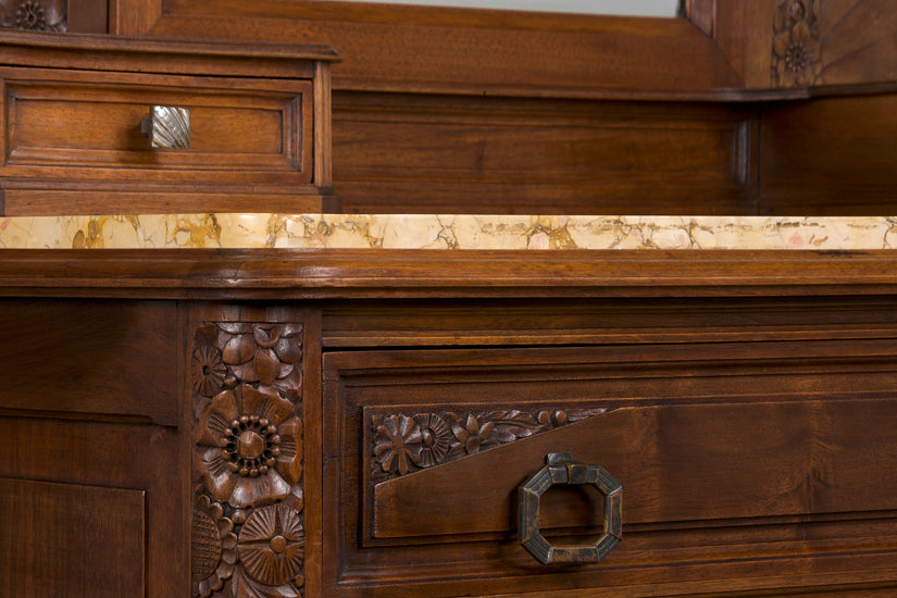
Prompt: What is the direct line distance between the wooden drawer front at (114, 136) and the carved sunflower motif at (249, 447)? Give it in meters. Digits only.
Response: 0.255

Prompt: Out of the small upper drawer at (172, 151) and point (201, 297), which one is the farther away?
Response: small upper drawer at (172, 151)

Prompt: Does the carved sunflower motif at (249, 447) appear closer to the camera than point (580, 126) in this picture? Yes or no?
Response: Yes.

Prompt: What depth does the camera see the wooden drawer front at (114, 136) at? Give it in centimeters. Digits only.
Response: 136.7

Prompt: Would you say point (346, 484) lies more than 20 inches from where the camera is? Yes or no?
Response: Yes.

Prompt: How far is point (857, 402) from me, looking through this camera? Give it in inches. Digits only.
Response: 52.4

